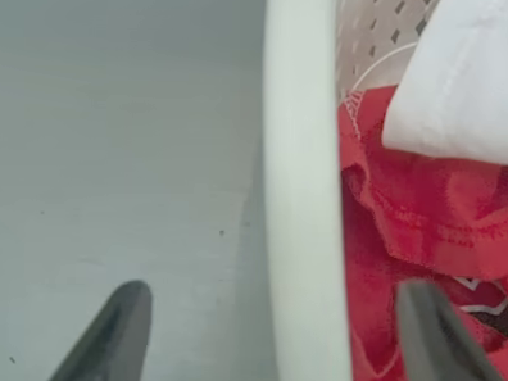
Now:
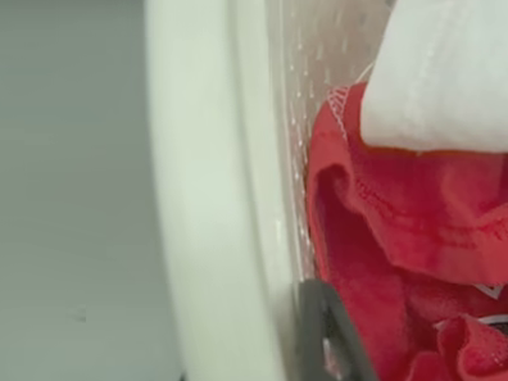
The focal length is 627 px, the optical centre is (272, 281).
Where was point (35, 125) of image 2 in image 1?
[109, 164]
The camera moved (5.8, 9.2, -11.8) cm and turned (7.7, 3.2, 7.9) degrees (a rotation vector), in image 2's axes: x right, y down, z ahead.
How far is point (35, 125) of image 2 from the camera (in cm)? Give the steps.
In image 1: (109, 164)
Lens distortion: small
Without the rotation = (109, 164) rotated by (-7.7, -3.2, -7.9) degrees = (65, 274)
Shift in y = 274 - 125 = 149 px
Pixels from centre = 274 - 281 = -7 px
Depth = (focal length * move down - pixels from centre * move ahead) / shift = (627 * 9.2 - (-7) * (-11.8)) / 149 = (5768.4 - 82.6) / 149 = 5685.8 / 149 = 38.2 cm
